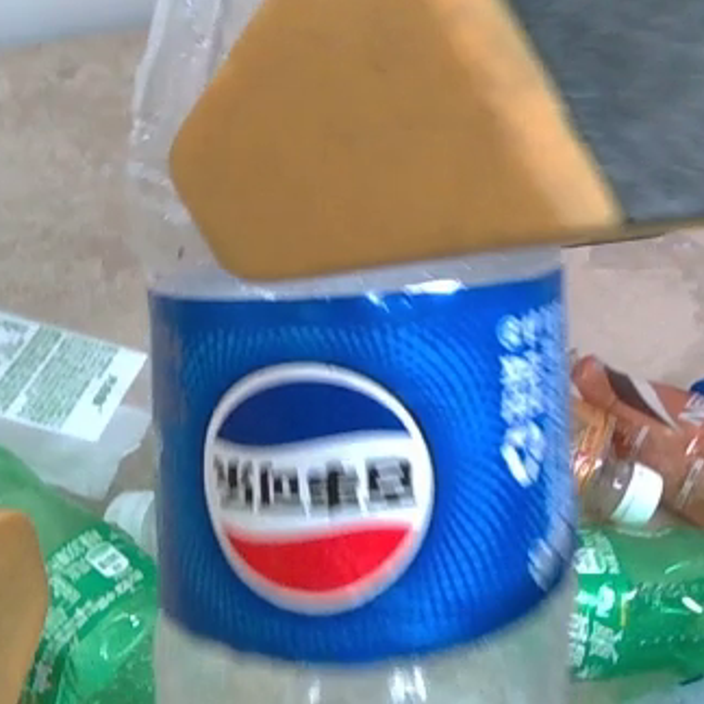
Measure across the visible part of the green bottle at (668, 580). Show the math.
True size ~ 5.6 cm
Endpoints: (668, 529), (668, 672)
Apparent size = 672 - 529 = 143 px
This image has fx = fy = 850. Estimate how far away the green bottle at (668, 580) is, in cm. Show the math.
Distance from the camera = focal length * true size / apparent size = 850 * 5.6 / 143 = 33.3 cm
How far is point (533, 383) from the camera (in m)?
0.100
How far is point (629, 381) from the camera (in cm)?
45.2
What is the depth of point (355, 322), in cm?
9.0
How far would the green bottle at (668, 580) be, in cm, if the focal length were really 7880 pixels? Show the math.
Distance from the camera = focal length * true size / apparent size = 7880 * 5.6 / 143 = 308.6 cm
